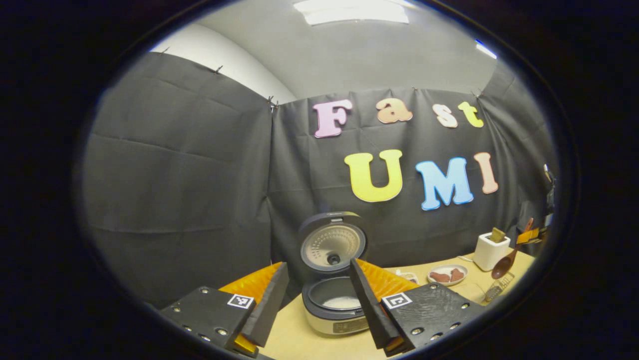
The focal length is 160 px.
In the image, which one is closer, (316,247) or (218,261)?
(316,247)

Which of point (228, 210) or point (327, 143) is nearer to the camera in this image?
point (228, 210)

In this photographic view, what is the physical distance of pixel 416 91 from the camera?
0.936 m

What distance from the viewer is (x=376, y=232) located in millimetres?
843

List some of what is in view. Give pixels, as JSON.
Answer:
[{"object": "small plate", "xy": [447, 274]}, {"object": "rice cooker", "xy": [333, 306]}]

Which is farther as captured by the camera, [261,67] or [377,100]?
[261,67]

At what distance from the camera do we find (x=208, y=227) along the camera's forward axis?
0.654 m

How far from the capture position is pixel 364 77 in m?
2.149

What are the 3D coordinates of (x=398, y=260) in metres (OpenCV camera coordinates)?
(0.479, 0.539, 0.776)

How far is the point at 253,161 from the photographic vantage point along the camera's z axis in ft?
3.438

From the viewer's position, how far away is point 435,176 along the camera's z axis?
2.543ft

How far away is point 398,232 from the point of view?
80.3cm

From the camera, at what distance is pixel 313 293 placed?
392mm

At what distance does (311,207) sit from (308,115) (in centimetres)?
83.2

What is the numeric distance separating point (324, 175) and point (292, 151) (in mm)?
335

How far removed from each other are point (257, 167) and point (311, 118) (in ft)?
1.980

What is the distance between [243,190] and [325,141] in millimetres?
667

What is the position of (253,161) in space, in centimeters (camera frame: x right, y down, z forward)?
(-46.4, -16.3, 105.3)
